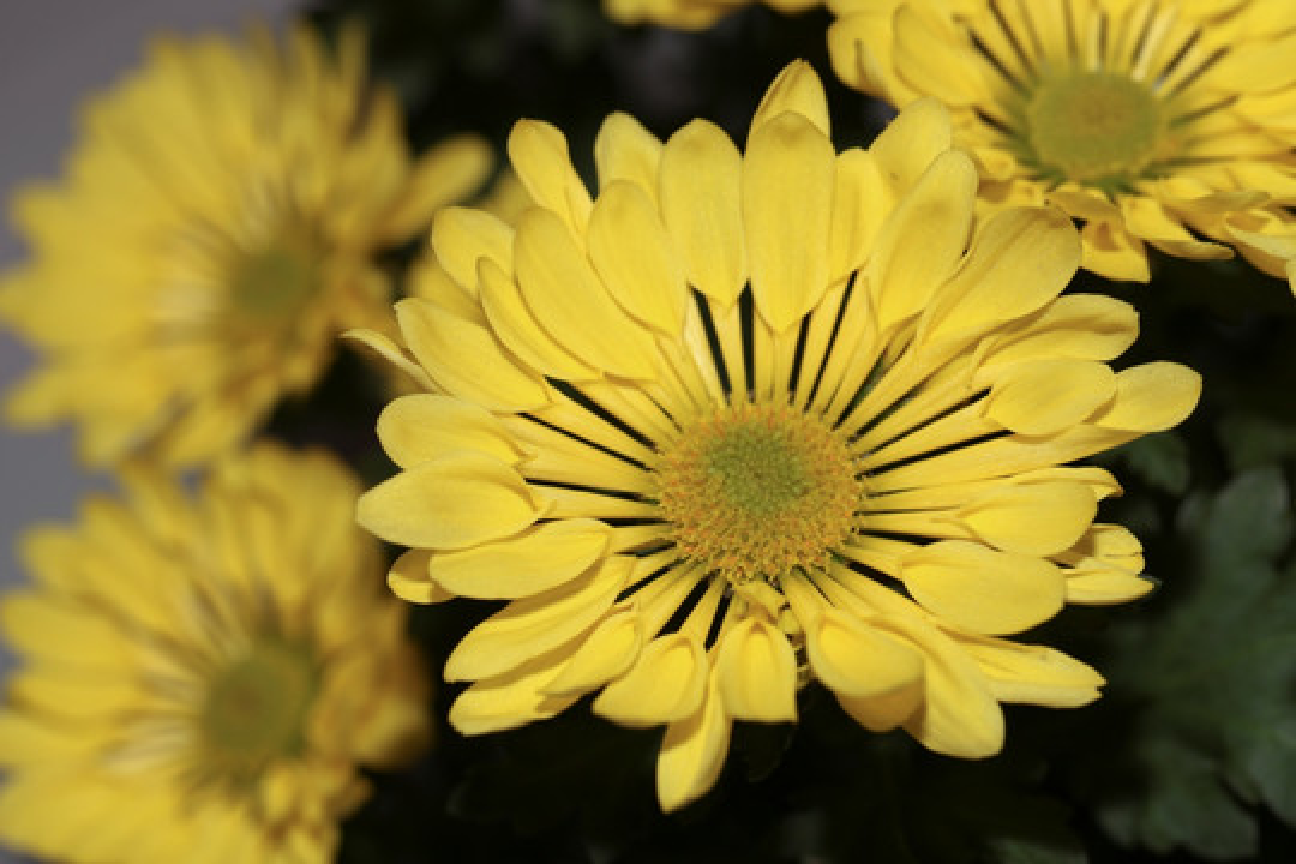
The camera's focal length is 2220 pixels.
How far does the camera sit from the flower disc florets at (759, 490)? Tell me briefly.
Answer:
About 18.4 centimeters.
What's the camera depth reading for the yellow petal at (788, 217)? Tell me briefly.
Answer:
17.1 centimeters, roughly.
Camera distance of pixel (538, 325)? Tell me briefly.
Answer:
About 17.3 centimeters.
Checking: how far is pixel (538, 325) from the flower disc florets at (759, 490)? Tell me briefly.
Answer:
Best guess: 2.4 centimeters.
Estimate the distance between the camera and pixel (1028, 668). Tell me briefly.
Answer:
15.6 centimeters.
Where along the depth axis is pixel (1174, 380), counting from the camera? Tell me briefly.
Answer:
Approximately 16.0 centimeters.
